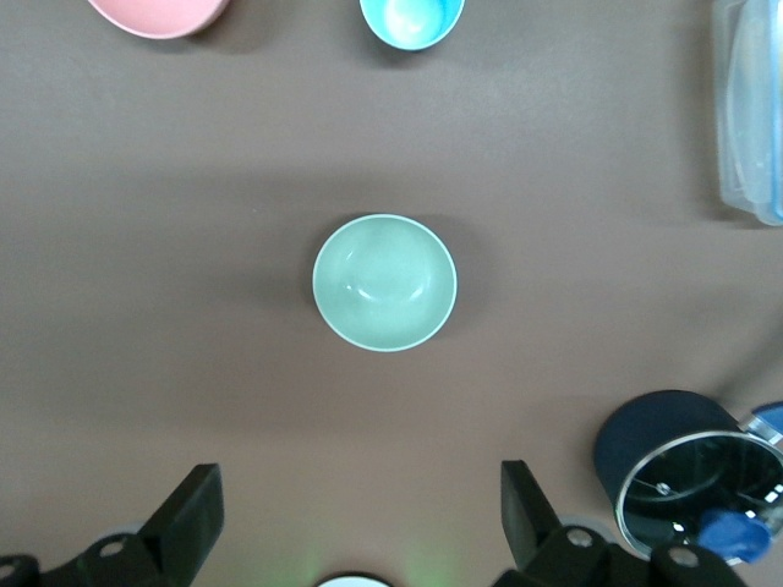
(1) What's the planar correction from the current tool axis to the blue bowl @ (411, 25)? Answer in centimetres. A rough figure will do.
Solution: 3 centimetres right, 27 centimetres up.
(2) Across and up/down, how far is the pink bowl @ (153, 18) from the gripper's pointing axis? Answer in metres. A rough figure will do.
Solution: 0.20 metres left, 0.27 metres up.
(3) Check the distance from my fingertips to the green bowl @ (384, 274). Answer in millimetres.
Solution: ~336 millimetres.
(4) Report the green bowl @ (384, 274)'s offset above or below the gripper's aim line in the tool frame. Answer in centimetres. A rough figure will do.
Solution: 4 centimetres up.
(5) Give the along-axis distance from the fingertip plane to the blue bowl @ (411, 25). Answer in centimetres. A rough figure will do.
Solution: ~28 centimetres.
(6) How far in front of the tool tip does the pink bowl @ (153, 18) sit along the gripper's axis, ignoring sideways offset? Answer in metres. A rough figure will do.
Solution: ~0.28 metres.
